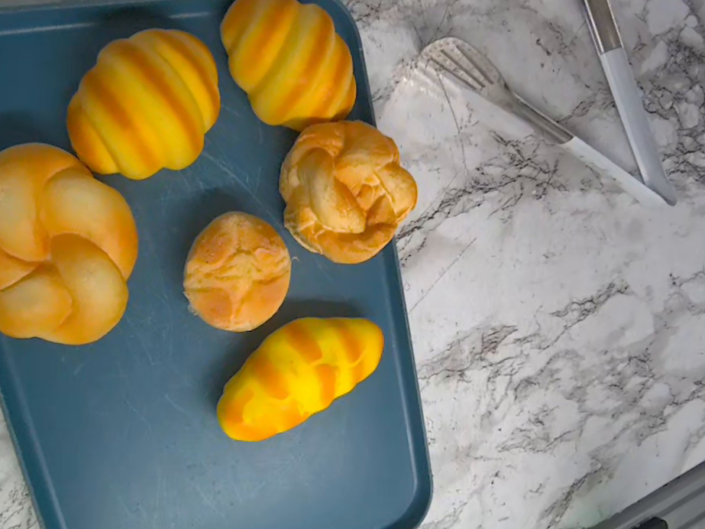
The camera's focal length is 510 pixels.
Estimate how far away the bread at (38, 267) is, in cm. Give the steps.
Physical span ≈ 9.2 cm
Edge pixels: (23, 337), (64, 151)
Span in the image = √((64 − 23)² + (337 − 151)²) = 190 px
Depth = focal length × physical span / span in the image = 510 × 9.2 / 190 = 24.7 cm
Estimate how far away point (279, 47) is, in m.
0.290
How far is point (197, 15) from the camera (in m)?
0.308
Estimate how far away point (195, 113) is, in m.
0.274
